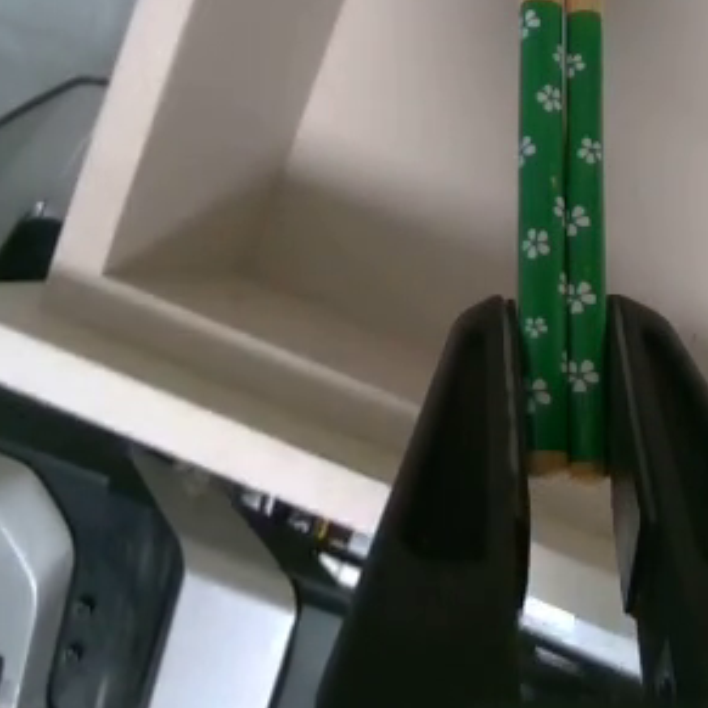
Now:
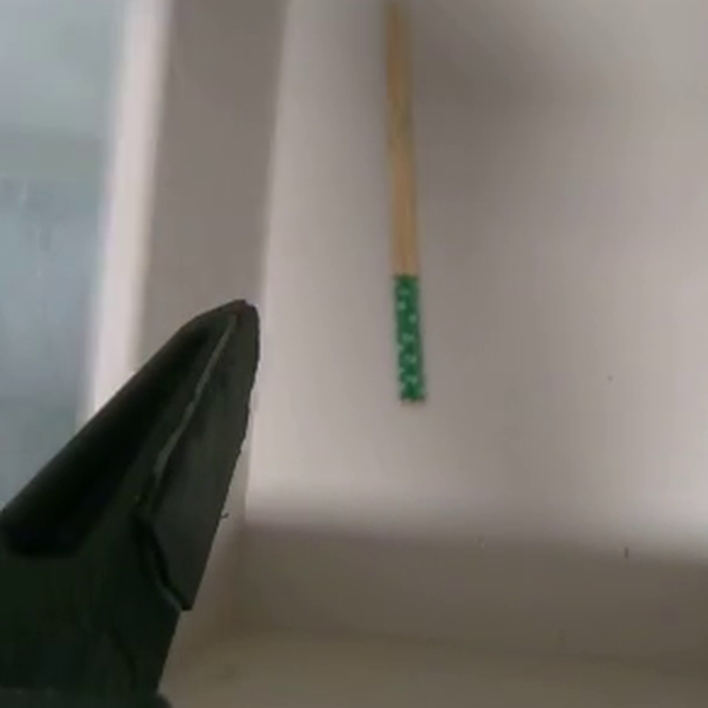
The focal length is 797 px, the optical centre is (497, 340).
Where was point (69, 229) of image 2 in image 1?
out of view
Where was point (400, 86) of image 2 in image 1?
out of view
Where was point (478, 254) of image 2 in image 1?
out of view
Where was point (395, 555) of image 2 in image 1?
[441, 256]
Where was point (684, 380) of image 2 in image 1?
out of view
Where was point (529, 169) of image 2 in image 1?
out of view
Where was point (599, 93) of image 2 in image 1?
out of view
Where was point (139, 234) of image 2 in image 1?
out of view
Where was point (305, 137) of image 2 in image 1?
out of view
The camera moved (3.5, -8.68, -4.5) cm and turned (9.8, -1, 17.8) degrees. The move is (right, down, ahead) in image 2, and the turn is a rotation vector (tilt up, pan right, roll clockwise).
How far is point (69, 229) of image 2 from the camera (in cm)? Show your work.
Same point in image 1: out of view, so can't triangulate
Estimated depth: about 84.9 cm
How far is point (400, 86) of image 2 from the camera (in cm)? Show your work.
Same point in image 1: out of view, so can't triangulate
Estimated depth: about 45.9 cm
